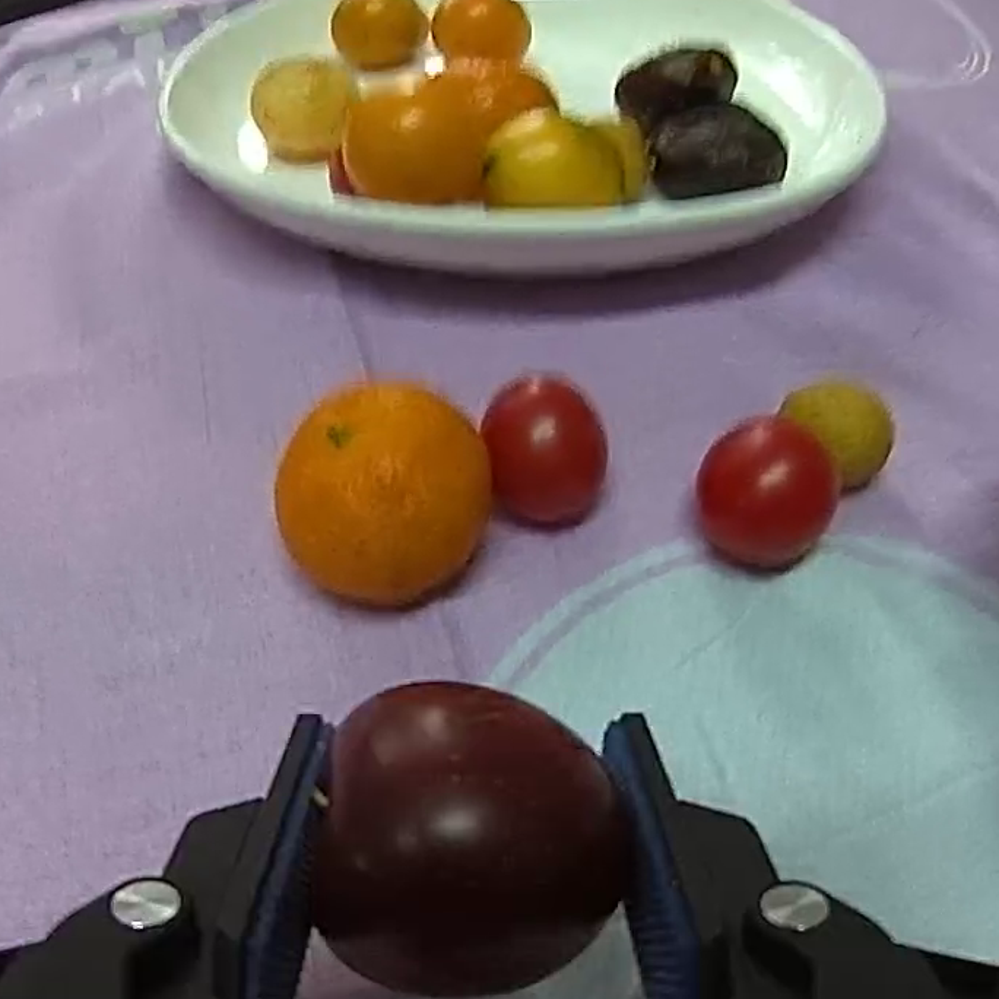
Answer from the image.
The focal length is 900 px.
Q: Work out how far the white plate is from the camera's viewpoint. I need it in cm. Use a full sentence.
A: The distance from the camera to the white plate is 35.4 cm.
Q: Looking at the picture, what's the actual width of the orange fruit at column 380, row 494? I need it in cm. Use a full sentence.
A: The orange fruit at column 380, row 494 is approximately 4.1 cm in width.
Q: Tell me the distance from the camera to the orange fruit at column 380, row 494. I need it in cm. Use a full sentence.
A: Seen from the camera, the orange fruit at column 380, row 494 lies at a depth of 16.1 cm.
